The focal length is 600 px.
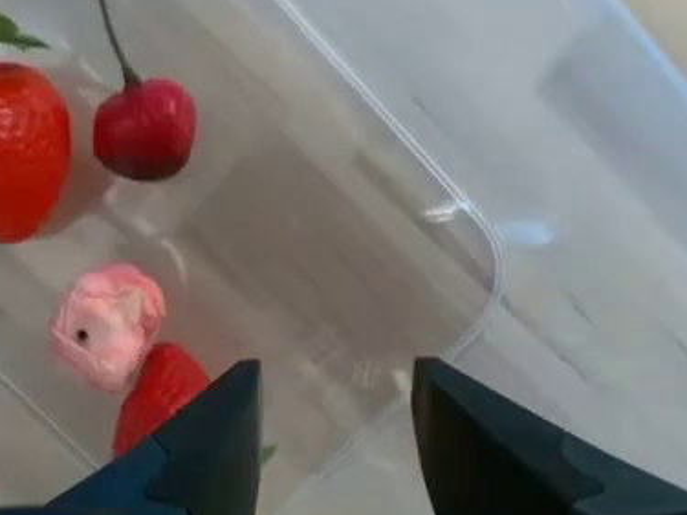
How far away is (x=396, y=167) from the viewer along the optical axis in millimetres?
163

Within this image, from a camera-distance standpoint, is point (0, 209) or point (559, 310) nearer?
point (0, 209)

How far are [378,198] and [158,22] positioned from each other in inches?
2.88

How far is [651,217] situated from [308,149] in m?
0.10

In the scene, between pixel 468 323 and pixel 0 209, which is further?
pixel 468 323

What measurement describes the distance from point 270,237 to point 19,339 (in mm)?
74

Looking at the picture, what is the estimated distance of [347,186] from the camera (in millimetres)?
161

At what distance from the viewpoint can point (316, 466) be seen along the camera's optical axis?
6.54 inches

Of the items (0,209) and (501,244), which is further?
(501,244)

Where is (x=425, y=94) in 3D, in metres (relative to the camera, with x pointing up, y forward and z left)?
(0.043, 0.162, -0.021)

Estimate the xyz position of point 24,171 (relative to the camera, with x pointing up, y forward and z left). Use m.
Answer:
(0.019, 0.125, 0.070)

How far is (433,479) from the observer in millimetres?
95

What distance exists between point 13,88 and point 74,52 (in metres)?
0.03

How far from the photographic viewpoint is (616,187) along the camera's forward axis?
0.561 ft

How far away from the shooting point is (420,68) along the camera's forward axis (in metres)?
0.16

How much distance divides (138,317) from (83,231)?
31 millimetres

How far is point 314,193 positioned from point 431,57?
47mm

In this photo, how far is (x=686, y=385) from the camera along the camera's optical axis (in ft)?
0.59

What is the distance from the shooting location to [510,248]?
0.17 m

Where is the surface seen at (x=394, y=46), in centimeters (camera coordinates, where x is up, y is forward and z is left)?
(5.5, 16.0, -1.3)

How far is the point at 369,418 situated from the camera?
0.17 m
